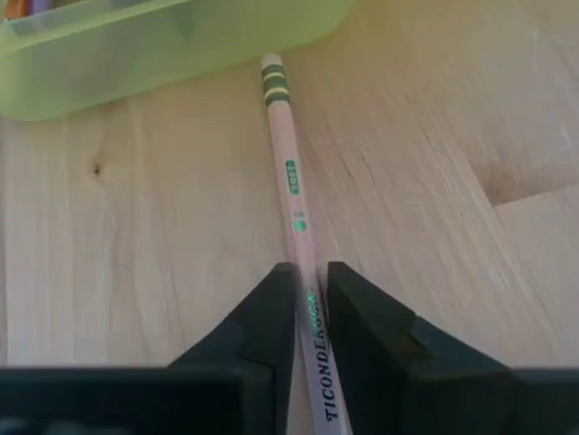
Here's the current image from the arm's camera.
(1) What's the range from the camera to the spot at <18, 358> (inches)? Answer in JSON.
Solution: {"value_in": 3.7}
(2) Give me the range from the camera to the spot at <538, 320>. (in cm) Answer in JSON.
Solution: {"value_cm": 9.6}
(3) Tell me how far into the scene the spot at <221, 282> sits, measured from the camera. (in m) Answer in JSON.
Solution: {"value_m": 0.100}
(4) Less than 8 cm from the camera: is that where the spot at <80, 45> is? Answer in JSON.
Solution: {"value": false}
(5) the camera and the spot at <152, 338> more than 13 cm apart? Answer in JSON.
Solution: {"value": false}
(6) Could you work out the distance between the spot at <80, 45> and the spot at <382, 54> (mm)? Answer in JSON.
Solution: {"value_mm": 87}
